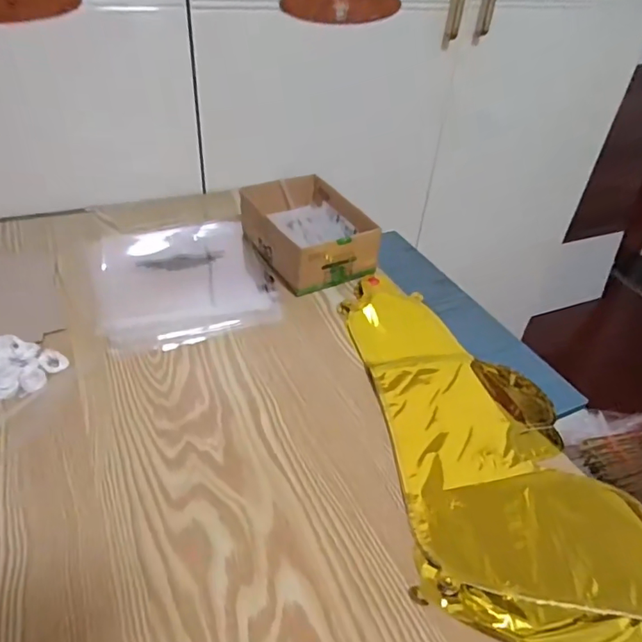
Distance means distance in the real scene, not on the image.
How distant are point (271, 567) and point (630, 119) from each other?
2169 millimetres

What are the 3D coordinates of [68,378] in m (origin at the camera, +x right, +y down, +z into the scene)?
(-0.254, 0.058, 0.513)

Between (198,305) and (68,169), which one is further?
(68,169)

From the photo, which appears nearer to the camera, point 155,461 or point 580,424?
point 155,461

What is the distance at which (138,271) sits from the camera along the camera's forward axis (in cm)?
66.3

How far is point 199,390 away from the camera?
514mm

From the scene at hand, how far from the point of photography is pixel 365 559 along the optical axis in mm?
389

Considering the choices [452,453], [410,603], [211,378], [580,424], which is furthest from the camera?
[580,424]

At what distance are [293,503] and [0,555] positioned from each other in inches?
8.70

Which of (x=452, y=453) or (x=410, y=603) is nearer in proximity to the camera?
(x=410, y=603)

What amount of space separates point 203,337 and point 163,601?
0.924ft

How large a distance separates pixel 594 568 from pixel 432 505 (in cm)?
12.7

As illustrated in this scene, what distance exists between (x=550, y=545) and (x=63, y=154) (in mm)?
822

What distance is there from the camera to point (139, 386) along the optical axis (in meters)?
0.512

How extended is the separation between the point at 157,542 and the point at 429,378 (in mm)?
295

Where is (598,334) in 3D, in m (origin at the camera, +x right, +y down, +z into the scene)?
(1.133, 0.056, 2.079)

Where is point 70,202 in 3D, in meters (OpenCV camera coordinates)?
(-0.404, -0.190, 0.819)

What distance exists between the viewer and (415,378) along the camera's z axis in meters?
0.527

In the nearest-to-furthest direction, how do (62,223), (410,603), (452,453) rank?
(410,603), (452,453), (62,223)

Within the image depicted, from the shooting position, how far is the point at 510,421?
50.6 centimetres

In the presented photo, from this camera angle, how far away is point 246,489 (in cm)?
42.8

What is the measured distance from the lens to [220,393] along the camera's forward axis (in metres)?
0.512

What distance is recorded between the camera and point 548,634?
0.353 m
